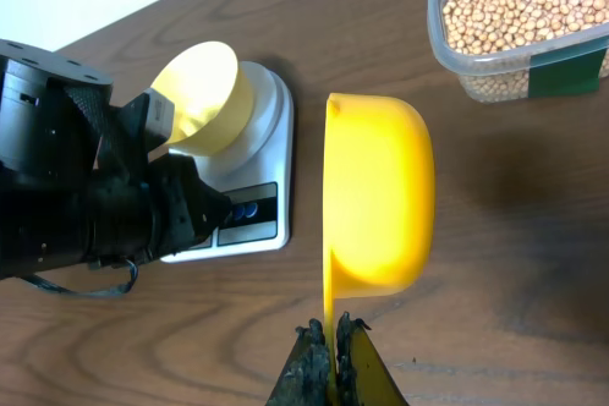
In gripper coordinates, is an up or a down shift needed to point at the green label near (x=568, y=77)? Up
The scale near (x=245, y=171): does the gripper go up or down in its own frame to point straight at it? Down
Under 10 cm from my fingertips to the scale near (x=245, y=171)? No
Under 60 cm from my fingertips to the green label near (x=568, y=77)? Yes
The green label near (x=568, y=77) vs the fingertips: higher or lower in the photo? Higher
